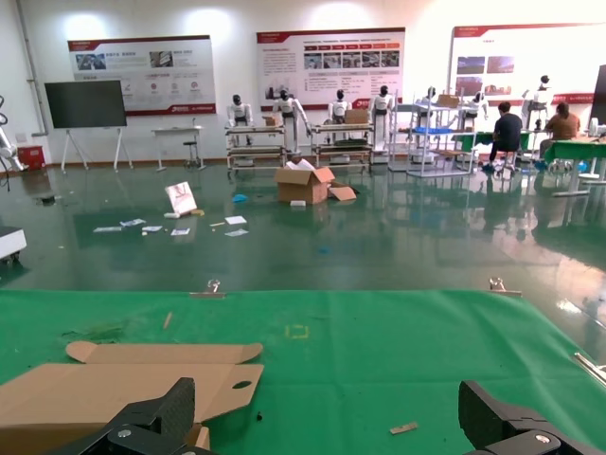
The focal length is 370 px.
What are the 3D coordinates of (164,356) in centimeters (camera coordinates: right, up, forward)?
(-21.6, -19.5, 56.7)

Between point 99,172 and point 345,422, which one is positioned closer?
point 345,422

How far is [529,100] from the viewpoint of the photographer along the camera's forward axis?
611.2 centimetres

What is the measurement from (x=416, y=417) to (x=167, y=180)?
6298mm

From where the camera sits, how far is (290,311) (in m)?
0.699

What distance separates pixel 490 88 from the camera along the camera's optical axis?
651.3 centimetres

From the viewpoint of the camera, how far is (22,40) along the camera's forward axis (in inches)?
248.76

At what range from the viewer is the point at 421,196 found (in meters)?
5.294

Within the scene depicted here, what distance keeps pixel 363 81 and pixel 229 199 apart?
3609 millimetres

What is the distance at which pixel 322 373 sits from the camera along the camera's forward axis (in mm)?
526

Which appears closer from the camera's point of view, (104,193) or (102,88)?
(104,193)

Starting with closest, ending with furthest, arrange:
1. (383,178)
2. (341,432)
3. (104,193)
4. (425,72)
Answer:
(341,432)
(104,193)
(383,178)
(425,72)

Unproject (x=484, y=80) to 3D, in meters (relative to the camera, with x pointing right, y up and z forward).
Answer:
(3.161, 2.638, 6.487)

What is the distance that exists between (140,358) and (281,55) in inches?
275.86

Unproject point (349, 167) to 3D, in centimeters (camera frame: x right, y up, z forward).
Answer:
(88.8, 123.8, 737.6)

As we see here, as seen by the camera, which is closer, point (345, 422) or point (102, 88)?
point (345, 422)

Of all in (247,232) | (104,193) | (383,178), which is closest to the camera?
(247,232)

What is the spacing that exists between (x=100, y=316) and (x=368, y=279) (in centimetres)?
235.8

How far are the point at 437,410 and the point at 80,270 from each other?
323.7cm

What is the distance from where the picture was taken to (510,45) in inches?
246.63

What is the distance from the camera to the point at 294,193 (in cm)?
453.7

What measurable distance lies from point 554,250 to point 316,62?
5.128 metres

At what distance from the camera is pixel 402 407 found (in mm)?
462
